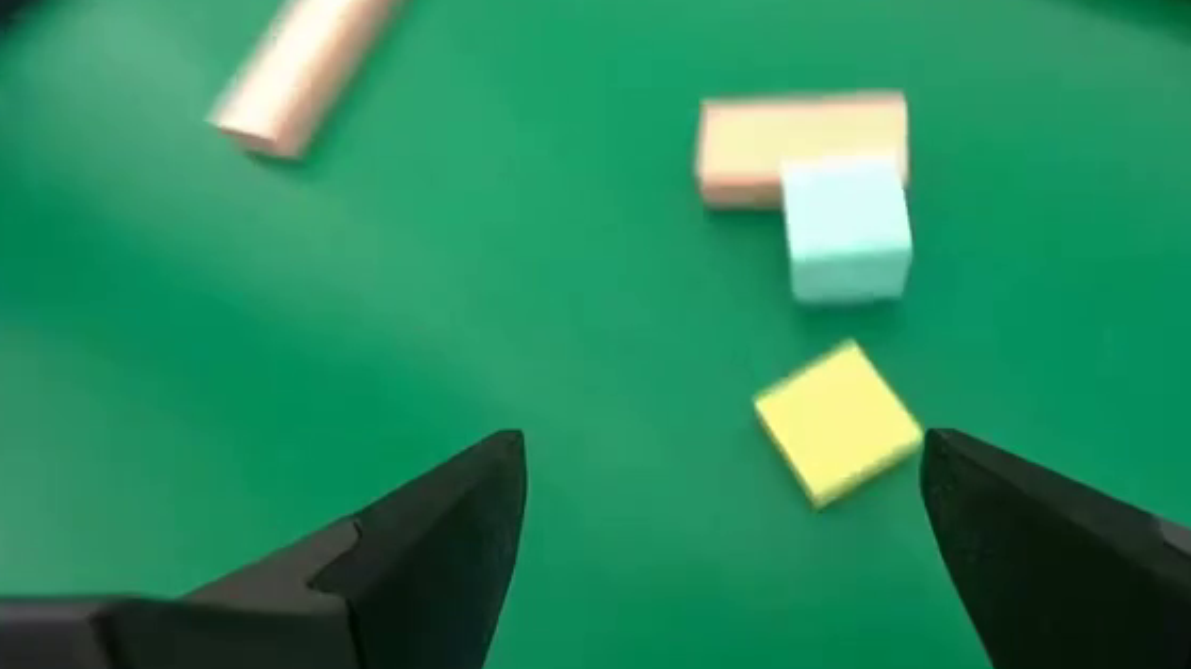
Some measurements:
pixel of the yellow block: column 838, row 420
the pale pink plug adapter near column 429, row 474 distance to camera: pale pink plug adapter not visible
